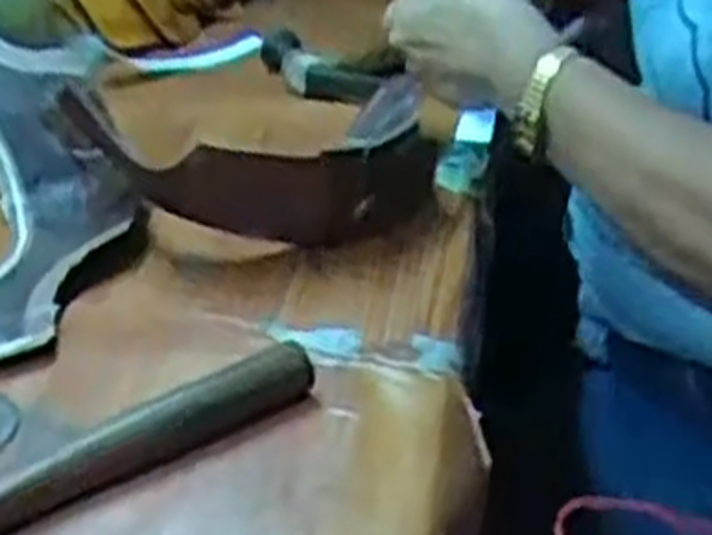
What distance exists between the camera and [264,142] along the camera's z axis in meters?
0.941

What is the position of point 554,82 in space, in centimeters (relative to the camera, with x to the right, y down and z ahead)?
(9.9, -9.2, 66.6)

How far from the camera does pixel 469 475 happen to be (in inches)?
24.13

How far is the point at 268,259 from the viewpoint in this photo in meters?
0.760

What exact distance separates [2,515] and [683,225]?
346mm

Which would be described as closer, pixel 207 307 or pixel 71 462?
pixel 71 462

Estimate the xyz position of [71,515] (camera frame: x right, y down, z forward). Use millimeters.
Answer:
(-121, 106, 561)

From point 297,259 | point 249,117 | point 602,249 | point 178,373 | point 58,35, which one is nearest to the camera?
point 178,373

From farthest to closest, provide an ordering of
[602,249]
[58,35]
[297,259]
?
[58,35] → [602,249] → [297,259]

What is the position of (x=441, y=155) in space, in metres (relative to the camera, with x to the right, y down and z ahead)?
(0.055, -0.072, 0.860)

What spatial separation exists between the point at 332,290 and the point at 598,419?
1.040ft

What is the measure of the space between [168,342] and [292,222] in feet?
0.363

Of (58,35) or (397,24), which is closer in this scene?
(397,24)

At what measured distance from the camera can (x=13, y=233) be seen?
820 mm

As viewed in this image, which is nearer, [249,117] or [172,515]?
[172,515]

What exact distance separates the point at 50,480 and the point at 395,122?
1.257 ft

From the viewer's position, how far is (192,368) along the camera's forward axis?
2.165ft

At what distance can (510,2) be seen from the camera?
0.742m

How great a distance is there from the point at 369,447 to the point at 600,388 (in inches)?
14.81

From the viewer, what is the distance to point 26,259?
2.491 ft

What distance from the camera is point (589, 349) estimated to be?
93.8 cm

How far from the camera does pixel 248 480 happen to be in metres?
0.577

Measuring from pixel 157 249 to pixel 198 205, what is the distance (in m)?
0.060
